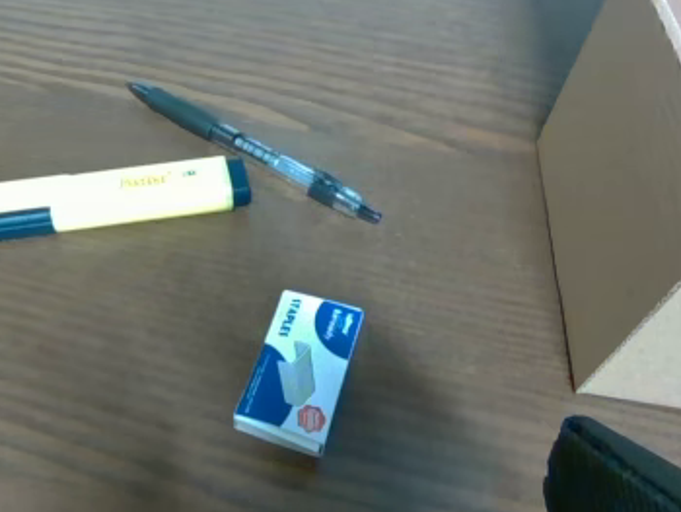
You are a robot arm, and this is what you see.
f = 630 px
Prompt: Is the statement 'the highlighter at x=146, y=193 is to the right of the gripper, as the camera sees it' false or true? Format: JSON
Response: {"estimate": "false"}

Prompt: Sliding the dark blue cap at x=18, y=224 straight sideways out of the frame, which way is the longer trip, right or left? Format: JSON
Response: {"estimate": "right"}

Prompt: From the camera's perspective, is 'to the right of the highlighter at x=146, y=193' a wrong description of where the pen at x=323, y=187 is? Format: JSON
Response: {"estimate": "no"}

Prompt: Between the dark blue cap at x=18, y=224 and the pen at x=323, y=187, which would min() with key set to pixel x return, the dark blue cap at x=18, y=224 or the pen at x=323, y=187? Format: JSON
Response: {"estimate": "the dark blue cap"}

